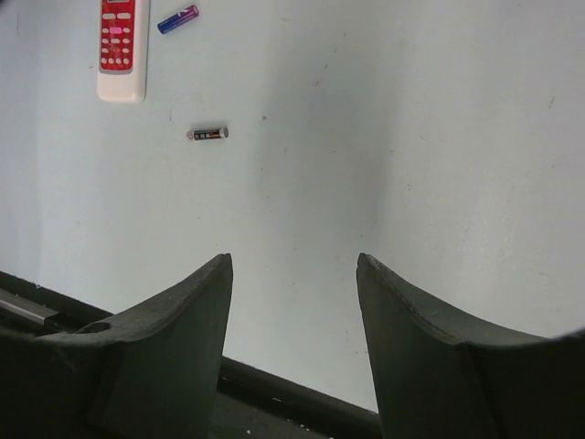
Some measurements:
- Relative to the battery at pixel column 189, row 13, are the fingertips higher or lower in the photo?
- In the photo, the fingertips appear lower than the battery at pixel column 189, row 13.
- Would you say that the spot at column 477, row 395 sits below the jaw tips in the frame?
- Yes.
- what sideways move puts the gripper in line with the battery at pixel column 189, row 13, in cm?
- It's 10.0 centimetres left.
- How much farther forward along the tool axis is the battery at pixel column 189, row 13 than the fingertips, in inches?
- Estimated 11.2 inches.
